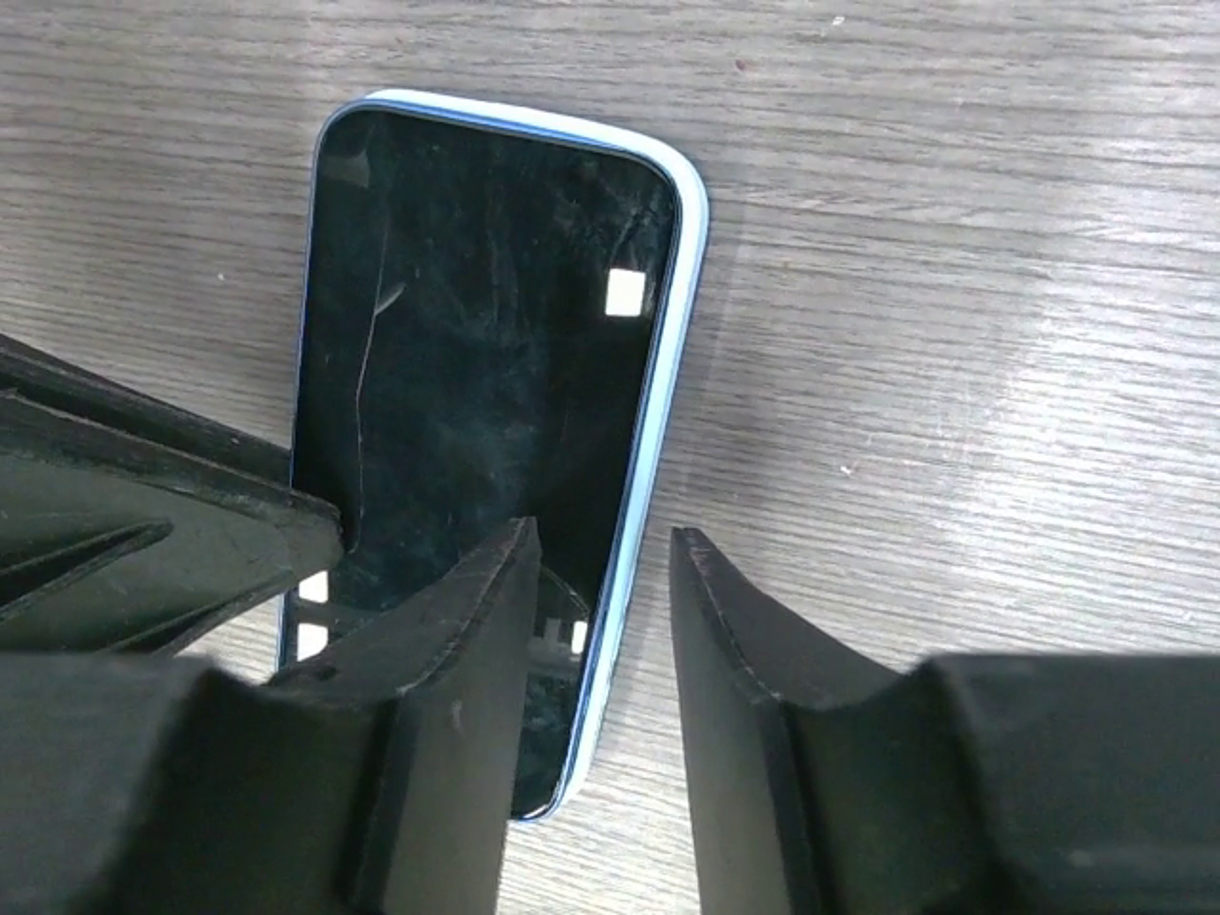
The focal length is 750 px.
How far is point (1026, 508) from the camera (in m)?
0.14
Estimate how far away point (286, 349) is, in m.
0.17
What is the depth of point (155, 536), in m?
0.12
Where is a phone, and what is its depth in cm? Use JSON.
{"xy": [506, 256], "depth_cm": 13.8}
